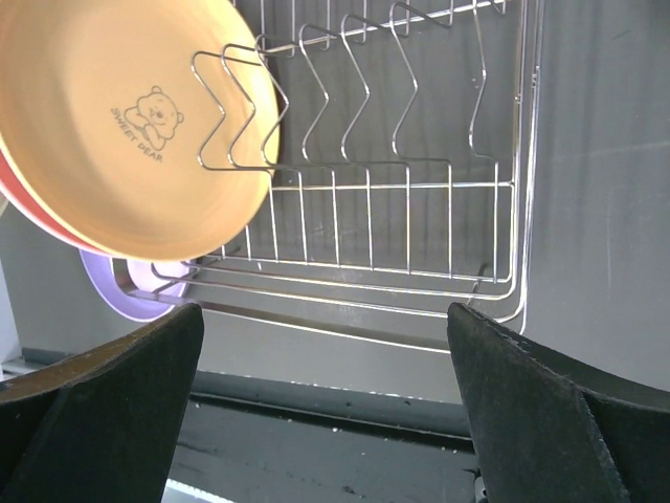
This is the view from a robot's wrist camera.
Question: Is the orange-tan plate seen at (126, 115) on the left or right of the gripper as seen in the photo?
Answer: left

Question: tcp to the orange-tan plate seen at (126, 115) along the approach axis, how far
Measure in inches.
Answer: 6 inches

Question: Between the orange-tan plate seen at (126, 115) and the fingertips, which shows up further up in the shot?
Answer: the orange-tan plate seen at (126, 115)

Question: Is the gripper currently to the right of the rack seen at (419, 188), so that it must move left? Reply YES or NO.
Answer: NO

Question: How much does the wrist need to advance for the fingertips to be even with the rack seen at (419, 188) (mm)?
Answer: 158 millimetres

